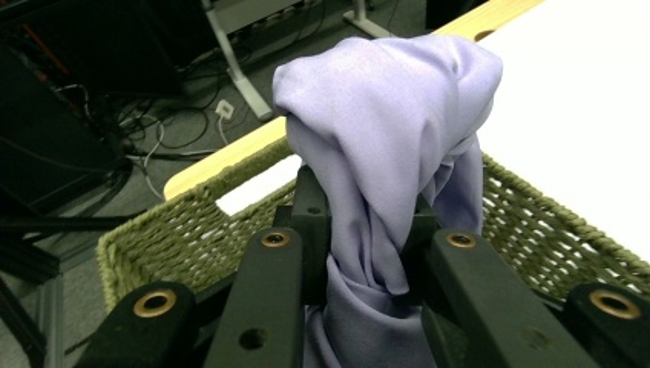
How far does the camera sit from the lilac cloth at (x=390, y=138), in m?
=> 0.080 meters.
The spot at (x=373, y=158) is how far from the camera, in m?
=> 0.080 meters.
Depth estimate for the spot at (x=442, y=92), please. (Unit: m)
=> 0.084 meters.
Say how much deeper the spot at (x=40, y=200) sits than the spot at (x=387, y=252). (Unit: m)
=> 1.219 meters.
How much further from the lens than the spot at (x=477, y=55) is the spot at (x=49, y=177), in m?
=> 1.187 meters.
